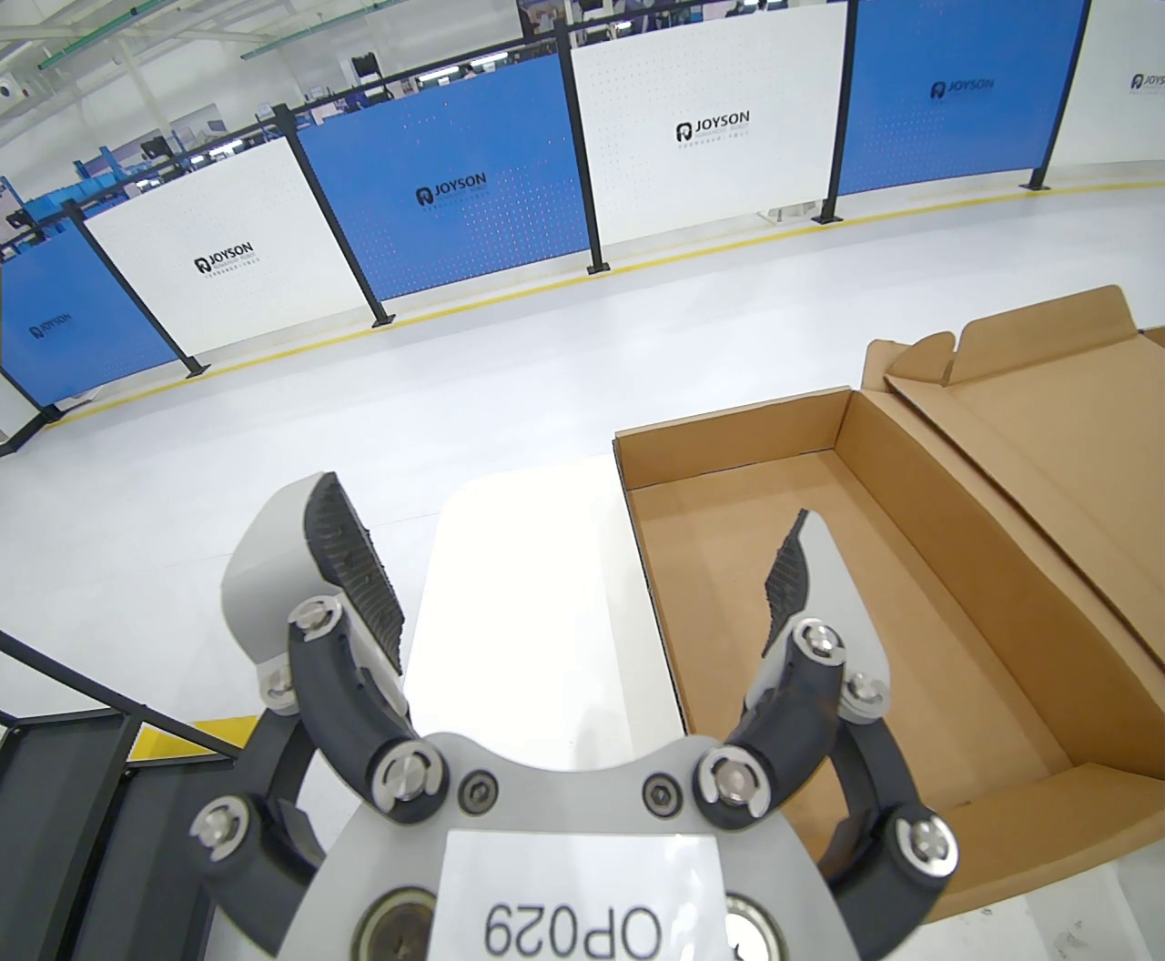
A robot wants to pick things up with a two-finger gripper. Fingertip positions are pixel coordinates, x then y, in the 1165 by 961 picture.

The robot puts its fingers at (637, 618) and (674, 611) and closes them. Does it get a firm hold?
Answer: Yes

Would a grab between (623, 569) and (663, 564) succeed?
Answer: Yes

